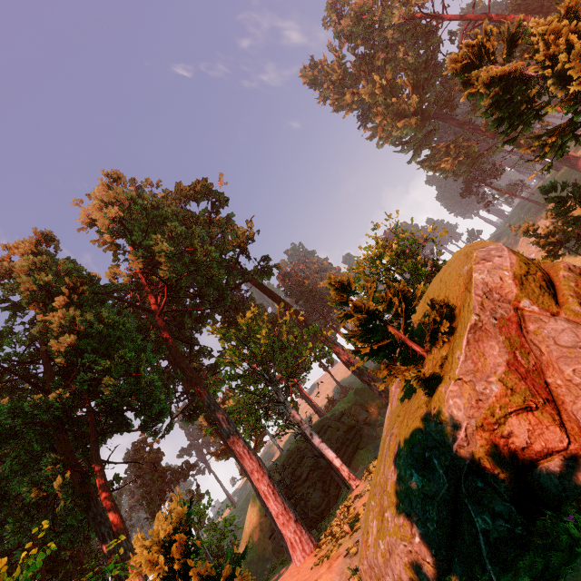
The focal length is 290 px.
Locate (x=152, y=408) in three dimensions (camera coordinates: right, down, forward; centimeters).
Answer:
(-788, 679, 1664)

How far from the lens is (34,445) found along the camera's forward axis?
15.9 m

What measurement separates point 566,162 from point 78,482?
234 ft

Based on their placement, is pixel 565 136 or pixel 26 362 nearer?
pixel 565 136

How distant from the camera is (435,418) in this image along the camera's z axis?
20.1 ft

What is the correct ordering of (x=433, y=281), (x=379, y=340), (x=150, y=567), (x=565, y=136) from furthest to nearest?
(x=565, y=136) > (x=433, y=281) > (x=379, y=340) > (x=150, y=567)

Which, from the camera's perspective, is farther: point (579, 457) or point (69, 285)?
point (69, 285)

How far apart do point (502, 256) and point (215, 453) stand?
53.1 meters

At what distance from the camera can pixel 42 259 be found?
79.0 feet

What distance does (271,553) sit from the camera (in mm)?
30016

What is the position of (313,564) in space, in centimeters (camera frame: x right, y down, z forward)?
(98, 1160, 1231)

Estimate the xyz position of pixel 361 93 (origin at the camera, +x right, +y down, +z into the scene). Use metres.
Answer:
(15.34, -42.31, 62.53)

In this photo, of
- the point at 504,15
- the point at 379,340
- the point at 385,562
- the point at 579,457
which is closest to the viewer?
the point at 579,457

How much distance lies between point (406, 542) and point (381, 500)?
128cm

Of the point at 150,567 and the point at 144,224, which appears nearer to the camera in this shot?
the point at 150,567

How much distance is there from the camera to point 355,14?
55.4 meters

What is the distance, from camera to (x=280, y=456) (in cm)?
3794

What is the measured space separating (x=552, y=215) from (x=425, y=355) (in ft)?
123

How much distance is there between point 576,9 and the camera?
12.9 m

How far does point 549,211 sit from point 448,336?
37.1 meters

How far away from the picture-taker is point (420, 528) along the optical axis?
5688 millimetres

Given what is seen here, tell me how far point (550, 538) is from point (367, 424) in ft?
122

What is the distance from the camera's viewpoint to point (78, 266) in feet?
88.2
